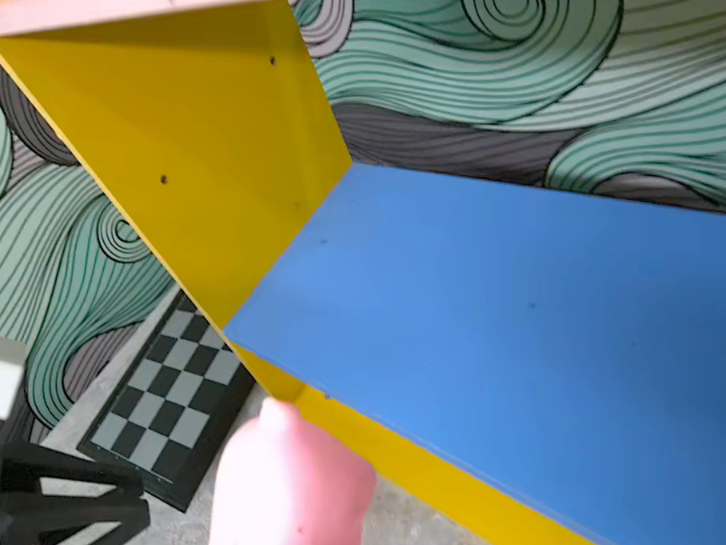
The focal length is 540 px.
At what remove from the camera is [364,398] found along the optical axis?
34.8cm

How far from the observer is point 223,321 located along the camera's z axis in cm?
43.8

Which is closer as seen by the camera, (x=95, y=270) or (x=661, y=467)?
(x=661, y=467)

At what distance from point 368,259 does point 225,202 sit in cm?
11.9

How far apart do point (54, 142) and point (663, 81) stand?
648mm

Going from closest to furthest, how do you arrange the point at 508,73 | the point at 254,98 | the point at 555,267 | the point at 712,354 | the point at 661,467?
the point at 661,467
the point at 712,354
the point at 555,267
the point at 254,98
the point at 508,73

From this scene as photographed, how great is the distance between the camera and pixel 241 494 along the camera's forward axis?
0.099m

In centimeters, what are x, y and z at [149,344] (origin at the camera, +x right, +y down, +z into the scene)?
(-26.3, 8.2, 62.1)

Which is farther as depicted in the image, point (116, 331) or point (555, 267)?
point (116, 331)

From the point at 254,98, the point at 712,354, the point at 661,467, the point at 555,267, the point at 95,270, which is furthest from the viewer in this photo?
the point at 95,270

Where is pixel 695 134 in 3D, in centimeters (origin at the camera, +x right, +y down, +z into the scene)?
(27.9, -10.8, 53.9)

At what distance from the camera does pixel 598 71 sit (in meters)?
0.545

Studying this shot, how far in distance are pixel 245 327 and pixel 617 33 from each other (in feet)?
1.273

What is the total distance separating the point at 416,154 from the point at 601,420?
1.592ft

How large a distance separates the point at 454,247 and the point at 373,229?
6.9 centimetres

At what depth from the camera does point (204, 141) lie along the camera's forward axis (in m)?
0.389

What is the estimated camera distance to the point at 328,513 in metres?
0.100

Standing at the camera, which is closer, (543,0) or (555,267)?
(555,267)

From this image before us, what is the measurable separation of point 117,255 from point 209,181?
0.413 meters

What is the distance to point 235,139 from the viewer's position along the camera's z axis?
0.410 m

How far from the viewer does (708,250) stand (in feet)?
1.121

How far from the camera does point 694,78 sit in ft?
1.670

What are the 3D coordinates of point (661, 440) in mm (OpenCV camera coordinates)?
(139, 77, 285)
